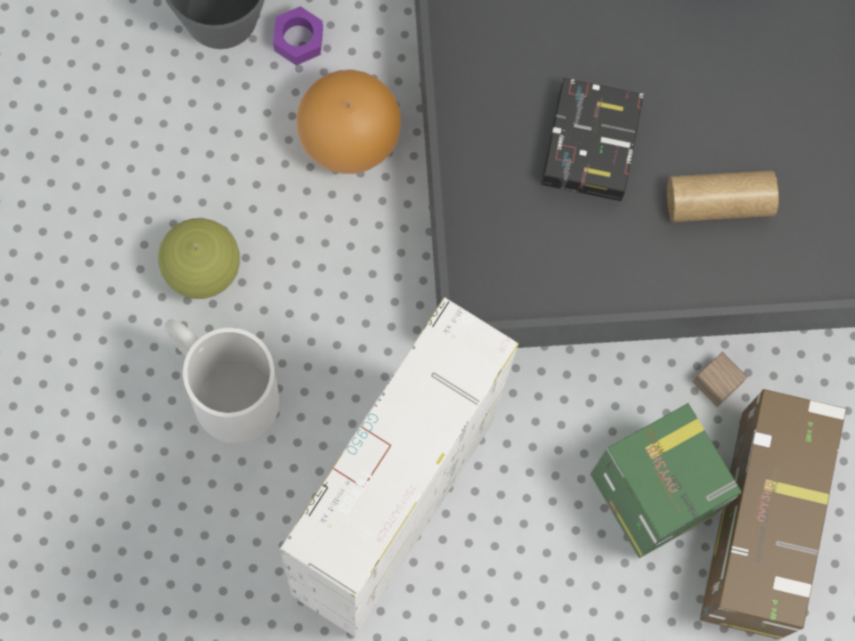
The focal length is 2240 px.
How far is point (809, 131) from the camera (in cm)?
182.6
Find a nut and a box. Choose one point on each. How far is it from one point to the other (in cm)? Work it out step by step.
Nut: at (294, 20), depth ≈ 182.3 cm
Box: at (398, 467), depth ≈ 145.7 cm
Offset in the image plane ≈ 35.1 cm
Depth offset = 182.3 − 145.7 = 36.6 cm
Total distance = √(offset in the image plane² + depth offset²) = √(35.1² + 36.6²) = 50.7 cm
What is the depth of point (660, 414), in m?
1.773
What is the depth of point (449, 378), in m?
1.472
